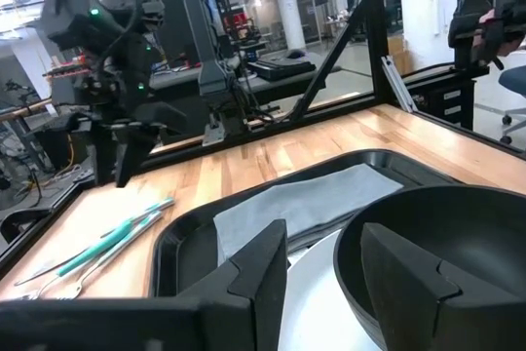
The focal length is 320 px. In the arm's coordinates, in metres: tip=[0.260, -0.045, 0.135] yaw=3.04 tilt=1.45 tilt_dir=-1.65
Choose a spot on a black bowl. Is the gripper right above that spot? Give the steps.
Black bowl: at (469, 254)
Where the gripper would land: below the picture
Error right in the picture ≈ 0.101 m
Error up in the picture ≈ 0.105 m
Picture right, in the arm's axes = (cos(yaw), sin(yaw)) = (cos(3.04), sin(3.04)) = (-0.995, 0.101)
Picture up, in the arm's axes = (-sin(yaw), cos(yaw)) = (-0.101, -0.995)
Move = error right × picture right + error up × picture up = 0.101 × (-0.995, 0.101) + 0.105 × (-0.101, -0.995) = (-0.111, -0.094) m
Target = tip + move = (0.260, -0.045) + (-0.111, -0.094) = (0.149, -0.139) m
Distance to move = √((-0.111)² + (-0.094)²) = 0.145 m
Lined up (within 0.02 m)? 0.145 ≥ 0.02, so no
